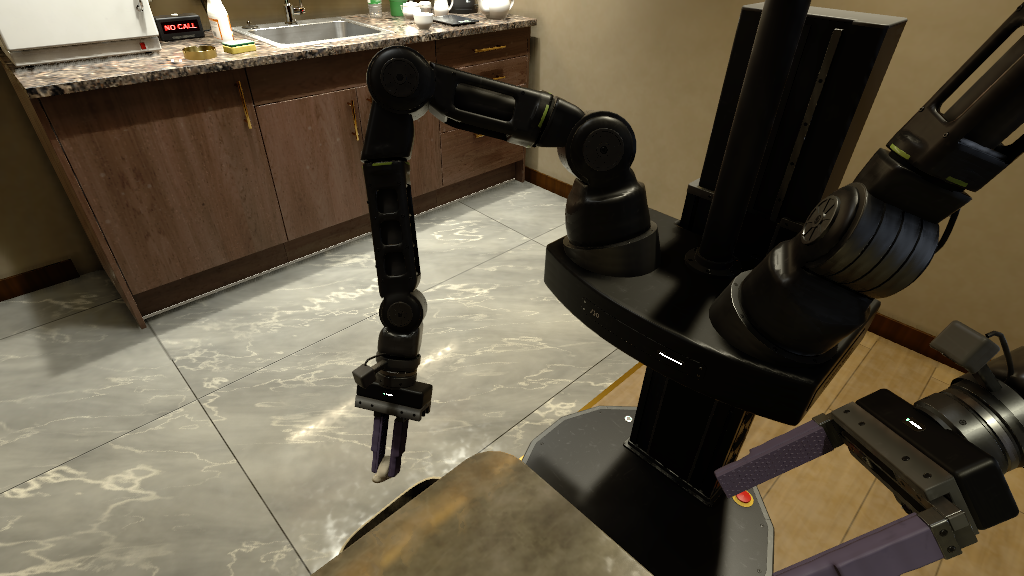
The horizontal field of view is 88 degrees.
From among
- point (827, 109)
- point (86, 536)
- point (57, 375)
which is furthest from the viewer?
point (57, 375)

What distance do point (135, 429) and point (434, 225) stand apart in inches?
61.75

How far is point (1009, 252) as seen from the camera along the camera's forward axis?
5.738 feet

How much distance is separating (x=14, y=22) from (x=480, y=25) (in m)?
1.694

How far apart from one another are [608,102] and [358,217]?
4.464ft

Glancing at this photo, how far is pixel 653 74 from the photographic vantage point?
2.412m

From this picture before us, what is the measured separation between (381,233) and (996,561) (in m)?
1.763

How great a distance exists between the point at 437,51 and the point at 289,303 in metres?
1.310

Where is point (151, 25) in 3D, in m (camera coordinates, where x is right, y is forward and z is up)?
(-1.229, 1.813, 0.895)

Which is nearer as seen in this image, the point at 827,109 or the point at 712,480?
the point at 827,109

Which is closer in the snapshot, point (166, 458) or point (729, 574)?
point (729, 574)

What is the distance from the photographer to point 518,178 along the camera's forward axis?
327.0 cm

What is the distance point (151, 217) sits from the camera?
6.267 feet

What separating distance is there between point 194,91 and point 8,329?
3.925 ft

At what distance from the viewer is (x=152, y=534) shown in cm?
139.0

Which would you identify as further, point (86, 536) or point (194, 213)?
point (194, 213)

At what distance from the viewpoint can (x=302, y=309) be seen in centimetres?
218.2

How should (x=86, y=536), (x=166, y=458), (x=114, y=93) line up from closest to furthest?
1. (x=86, y=536)
2. (x=166, y=458)
3. (x=114, y=93)

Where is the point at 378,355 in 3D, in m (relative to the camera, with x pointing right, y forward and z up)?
(-0.200, 0.795, -0.101)

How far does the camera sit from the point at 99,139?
170.8cm

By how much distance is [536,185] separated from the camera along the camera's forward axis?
323.2cm

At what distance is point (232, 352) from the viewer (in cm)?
196.2

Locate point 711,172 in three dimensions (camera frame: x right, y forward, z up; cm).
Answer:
(34.0, 90.7, 19.7)
